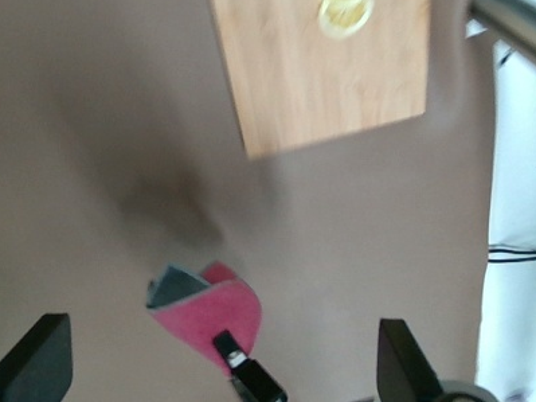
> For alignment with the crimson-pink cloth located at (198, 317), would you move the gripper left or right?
It's left for the crimson-pink cloth located at (198, 317).
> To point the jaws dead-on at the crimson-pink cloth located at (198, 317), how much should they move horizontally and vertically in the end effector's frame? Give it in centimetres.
Go 5.4 centimetres left and 14.8 centimetres down.
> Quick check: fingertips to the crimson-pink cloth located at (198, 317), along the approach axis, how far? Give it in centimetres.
Around 37.2 centimetres to go.
